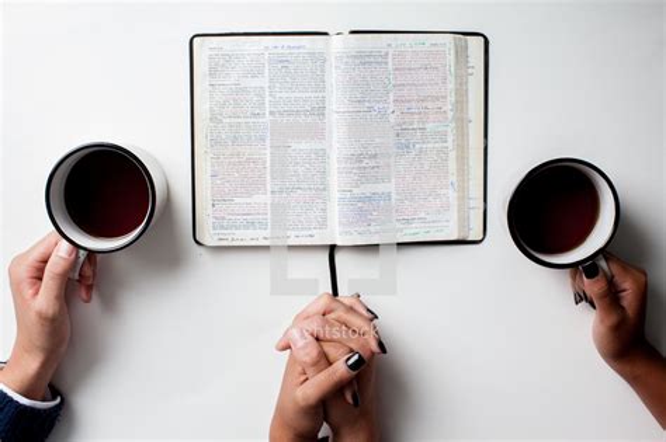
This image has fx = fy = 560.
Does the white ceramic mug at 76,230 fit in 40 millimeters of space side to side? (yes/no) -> no
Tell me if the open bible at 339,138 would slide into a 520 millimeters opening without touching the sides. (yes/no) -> yes
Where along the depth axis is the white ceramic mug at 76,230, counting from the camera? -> Somewhere near 455 millimeters.
